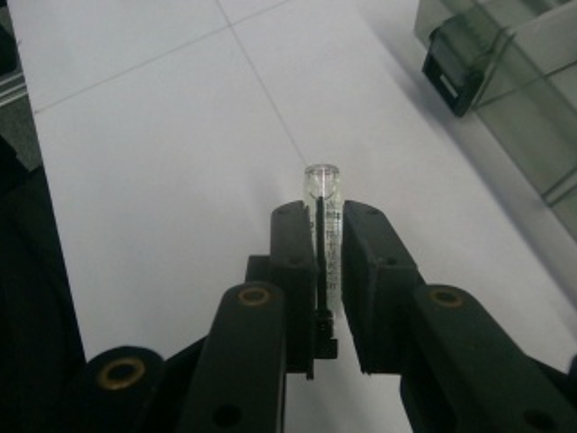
(1) Need depth of the spot seen at (323, 217) from the camera. No need to be exact.
Solution: The camera is 9cm from the spot seen at (323, 217).
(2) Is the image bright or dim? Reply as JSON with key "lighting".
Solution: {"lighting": "dim"}
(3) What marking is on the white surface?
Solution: Thin crossing lines
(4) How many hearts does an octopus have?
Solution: An octopus has three hearts.
(5) How far back from the lens is the surface at (410, 222)? No need to be exact.
Solution: The surface at (410, 222) sits about 15cm away.
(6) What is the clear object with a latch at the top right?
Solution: A transparent plastic box
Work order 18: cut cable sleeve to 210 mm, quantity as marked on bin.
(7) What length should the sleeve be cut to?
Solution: The sleeve should be cut to 210 mm.
(8) The surface at (455, 249) and the surface at (54, 377): which of them is farther from the lens?
Solution: The surface at (54, 377) is deeper.
